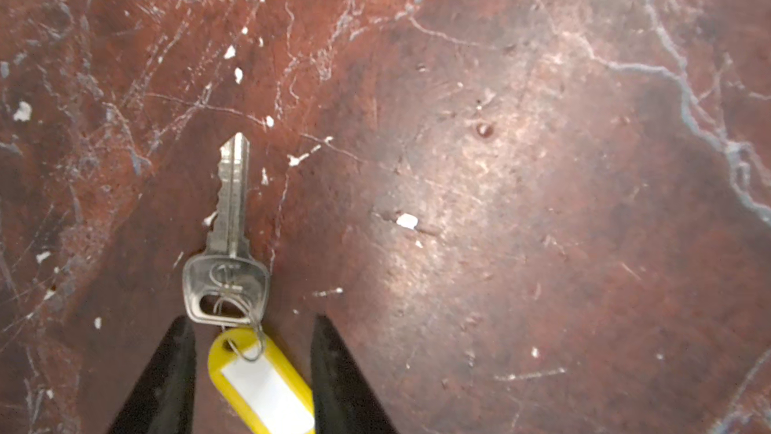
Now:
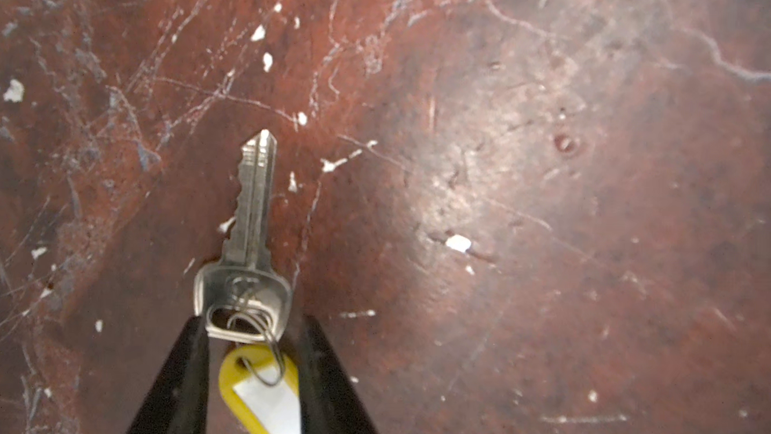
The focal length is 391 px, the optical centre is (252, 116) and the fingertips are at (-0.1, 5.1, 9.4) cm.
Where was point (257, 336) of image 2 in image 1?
[242, 319]
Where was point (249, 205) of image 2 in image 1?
[228, 199]
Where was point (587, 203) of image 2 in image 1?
[508, 178]
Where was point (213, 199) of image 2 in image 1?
[197, 196]
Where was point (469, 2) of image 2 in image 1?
[396, 19]
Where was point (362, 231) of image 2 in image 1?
[326, 216]
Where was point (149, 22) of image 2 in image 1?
[139, 47]
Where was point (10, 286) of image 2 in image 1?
[15, 291]
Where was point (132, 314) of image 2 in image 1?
[128, 308]
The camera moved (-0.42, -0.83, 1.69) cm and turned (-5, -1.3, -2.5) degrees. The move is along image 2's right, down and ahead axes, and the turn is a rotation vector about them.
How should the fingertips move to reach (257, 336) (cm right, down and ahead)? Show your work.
Same point in image 1: (242, 319)
Lens distortion: small
Without the rotation = (242, 319) rotated by (5, 1.3, 2.5) degrees = (243, 277)
Shift in y = 277 - 336 = -59 px
Pixels from centre = 277 - 116 = 161 px
Depth = (focal length * move down - pixels from centre * move ahead) / shift = (391 * (-0.83) - 161 * 1.69) / (-59) = (-324.53 - 272.09) / (-59) = -596.62 / (-59) = 10.1 cm
Right of the camera ~ 0.1 cm
Down from the camera ~ 5.3 cm
Offset = (right, down, depth) - fingertips = (0.1, 5.3, 10.1) - (-0.1, 5.1, 9.4) = (0.2, 0.2, 0.7) cm
Between the fingers? maybe
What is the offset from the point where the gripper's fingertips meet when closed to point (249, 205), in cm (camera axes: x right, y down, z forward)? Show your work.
Same point in image 1: (228, 199)
Lens distortion: small
Without the rotation = (228, 199) rotated by (5, 1.3, 2.5) degrees = (234, 163)
Shift in y = 163 - 205 = -42 px
Pixels from centre = 163 - 116 = 47 px
Depth = (focal length * move down - pixels from centre * move ahead) / shift = (391 * (-0.83) - 47 * 1.69) / (-42) = (-324.53 - 79.43) / (-42) = -403.96 / (-42) = 9.6 cm
Right of the camera ~ -0.1 cm
Down from the camera ~ 2.0 cm
Offset = (right, down, depth) - fingertips = (-0.1, 2.0, 9.6) - (-0.1, 5.1, 9.4) = (0.0, -3.1, 0.2) cm
Between the fingers? no
